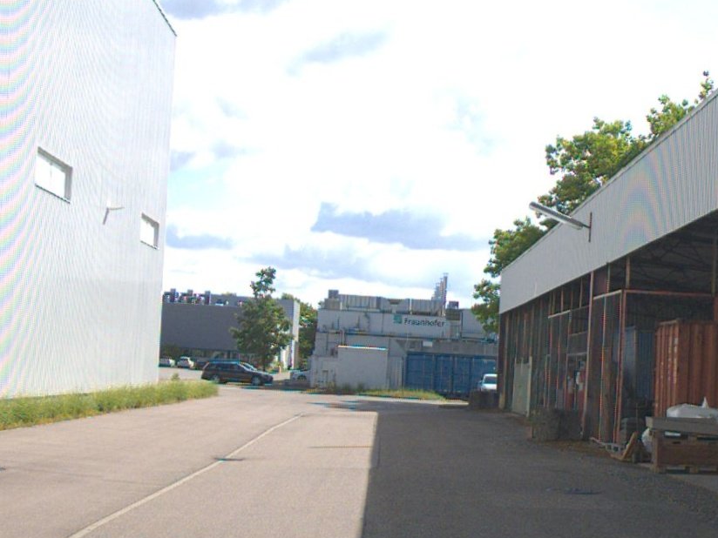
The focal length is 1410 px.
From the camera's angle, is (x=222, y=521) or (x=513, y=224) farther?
(x=513, y=224)

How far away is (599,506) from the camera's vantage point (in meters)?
16.4

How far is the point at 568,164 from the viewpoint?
70.4 m

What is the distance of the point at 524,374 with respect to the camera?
166 ft

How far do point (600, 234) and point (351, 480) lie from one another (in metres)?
14.2

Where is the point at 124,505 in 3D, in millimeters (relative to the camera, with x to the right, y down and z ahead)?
(-2596, 2496, 15636)

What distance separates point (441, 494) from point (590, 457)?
30.2 ft

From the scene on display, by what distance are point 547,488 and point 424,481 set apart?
1.74 m

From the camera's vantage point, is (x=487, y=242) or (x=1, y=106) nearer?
(x=1, y=106)

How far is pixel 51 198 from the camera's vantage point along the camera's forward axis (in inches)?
1577

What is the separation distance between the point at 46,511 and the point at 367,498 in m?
3.90

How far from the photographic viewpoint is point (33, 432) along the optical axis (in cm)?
2683

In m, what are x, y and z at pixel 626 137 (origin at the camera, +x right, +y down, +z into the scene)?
(13.26, -6.24, 69.42)

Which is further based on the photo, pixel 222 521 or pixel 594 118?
pixel 594 118

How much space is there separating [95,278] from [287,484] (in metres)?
28.5

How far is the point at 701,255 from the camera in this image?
1453 inches

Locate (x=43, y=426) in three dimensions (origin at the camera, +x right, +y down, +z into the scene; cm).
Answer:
(-643, 306, 2899)

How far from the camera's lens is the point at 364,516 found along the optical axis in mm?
14656

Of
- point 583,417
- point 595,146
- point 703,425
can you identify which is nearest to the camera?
point 703,425

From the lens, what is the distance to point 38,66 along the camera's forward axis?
38.1 metres

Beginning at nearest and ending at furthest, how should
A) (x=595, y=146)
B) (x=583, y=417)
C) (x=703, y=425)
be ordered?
(x=703, y=425) < (x=583, y=417) < (x=595, y=146)

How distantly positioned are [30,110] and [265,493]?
73.5 ft

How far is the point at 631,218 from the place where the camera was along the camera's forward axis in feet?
91.9
